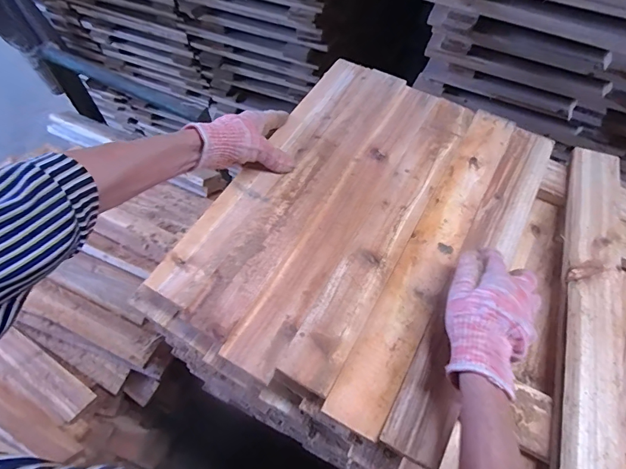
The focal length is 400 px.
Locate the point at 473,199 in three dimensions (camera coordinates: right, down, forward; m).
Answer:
(0.218, -0.047, 0.534)

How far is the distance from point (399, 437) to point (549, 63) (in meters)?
0.819

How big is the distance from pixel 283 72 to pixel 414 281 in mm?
1173

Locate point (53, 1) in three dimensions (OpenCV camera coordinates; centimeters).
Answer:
(-96.6, -87.2, 154.7)

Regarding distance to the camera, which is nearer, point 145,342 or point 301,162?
point 301,162

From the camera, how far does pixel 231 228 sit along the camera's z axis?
51.1 centimetres

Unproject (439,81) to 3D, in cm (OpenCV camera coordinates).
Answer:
(31.1, -37.3, 96.6)

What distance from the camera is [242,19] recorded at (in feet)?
4.338

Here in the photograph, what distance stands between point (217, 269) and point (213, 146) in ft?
0.472

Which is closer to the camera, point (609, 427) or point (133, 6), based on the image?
point (609, 427)

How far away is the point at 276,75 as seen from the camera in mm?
1464

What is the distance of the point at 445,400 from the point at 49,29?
2014 millimetres

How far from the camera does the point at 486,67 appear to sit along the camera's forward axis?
885 mm

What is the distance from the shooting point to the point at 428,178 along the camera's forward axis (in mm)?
553

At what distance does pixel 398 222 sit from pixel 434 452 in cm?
26.3

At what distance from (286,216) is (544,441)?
381mm

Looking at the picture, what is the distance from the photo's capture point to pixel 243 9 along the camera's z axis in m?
1.284

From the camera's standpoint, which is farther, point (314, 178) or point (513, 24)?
point (513, 24)

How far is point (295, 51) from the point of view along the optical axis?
1.337 m

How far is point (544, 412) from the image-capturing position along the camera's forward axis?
0.417 m

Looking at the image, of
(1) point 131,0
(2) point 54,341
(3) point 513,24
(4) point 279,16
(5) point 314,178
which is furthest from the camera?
(1) point 131,0

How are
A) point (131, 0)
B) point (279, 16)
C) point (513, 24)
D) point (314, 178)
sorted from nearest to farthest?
point (314, 178) < point (513, 24) < point (279, 16) < point (131, 0)

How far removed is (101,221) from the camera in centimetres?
84.2
